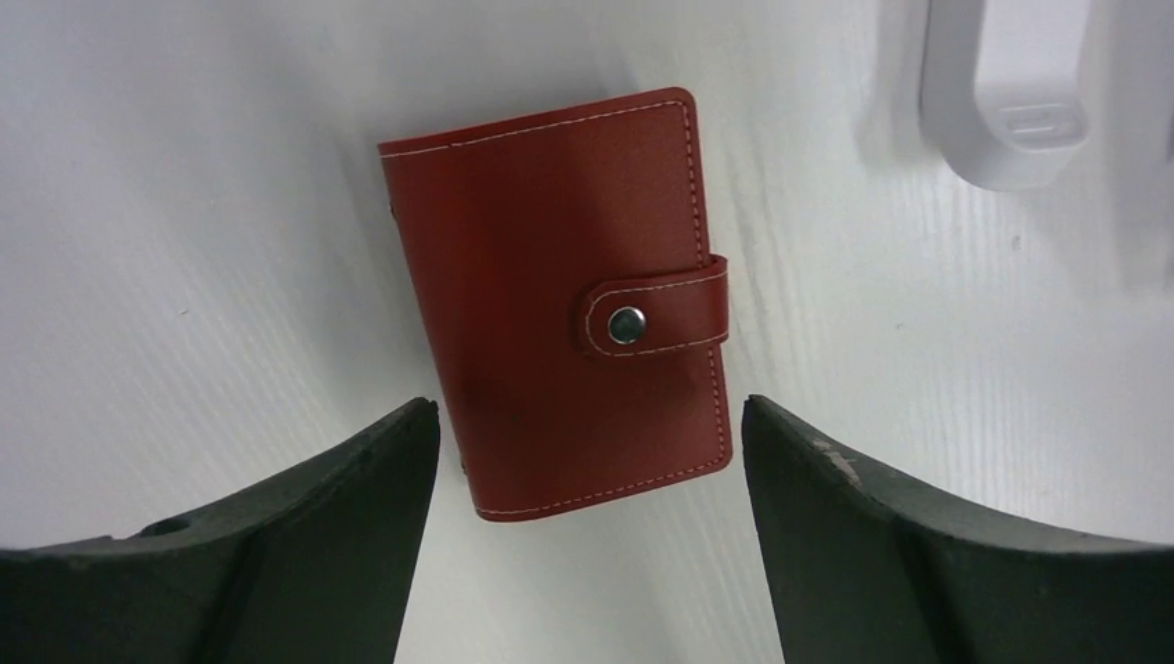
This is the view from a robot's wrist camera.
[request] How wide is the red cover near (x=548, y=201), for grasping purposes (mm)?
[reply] 77
